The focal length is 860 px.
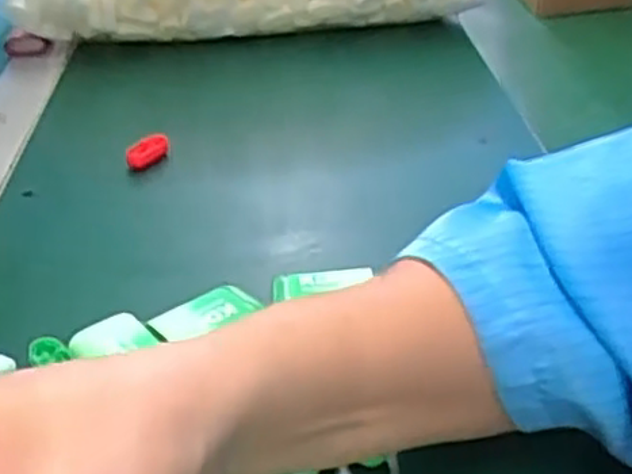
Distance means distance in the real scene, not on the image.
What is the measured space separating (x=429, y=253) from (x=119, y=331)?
15.5 cm

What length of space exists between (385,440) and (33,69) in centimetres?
53.2

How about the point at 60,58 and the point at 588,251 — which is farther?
the point at 60,58

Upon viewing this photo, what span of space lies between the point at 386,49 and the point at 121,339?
0.453 metres

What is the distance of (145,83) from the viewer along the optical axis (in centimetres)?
67.1

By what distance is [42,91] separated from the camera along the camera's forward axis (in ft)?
2.215

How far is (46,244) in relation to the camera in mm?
482

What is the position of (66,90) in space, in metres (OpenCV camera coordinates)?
(-0.198, -0.117, 0.672)

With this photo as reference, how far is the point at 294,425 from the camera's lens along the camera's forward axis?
25.3cm

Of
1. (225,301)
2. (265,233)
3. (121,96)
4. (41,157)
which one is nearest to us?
(225,301)

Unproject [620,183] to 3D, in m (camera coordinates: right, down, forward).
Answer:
(0.108, -0.019, 0.309)

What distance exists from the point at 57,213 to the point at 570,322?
0.329 metres

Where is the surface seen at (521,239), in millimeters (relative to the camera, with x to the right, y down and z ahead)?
(74, 1, 313)

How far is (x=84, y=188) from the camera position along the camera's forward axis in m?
0.535

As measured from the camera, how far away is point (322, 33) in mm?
757

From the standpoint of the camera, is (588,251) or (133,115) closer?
(588,251)

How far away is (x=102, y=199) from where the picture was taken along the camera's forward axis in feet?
1.729

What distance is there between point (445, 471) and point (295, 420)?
101 millimetres

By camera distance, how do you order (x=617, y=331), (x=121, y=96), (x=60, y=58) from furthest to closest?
(x=60, y=58), (x=121, y=96), (x=617, y=331)

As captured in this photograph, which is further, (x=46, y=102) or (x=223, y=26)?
(x=223, y=26)

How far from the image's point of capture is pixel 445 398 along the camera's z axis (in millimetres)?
294

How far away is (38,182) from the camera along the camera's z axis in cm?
53.6

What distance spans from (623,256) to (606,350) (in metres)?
0.032
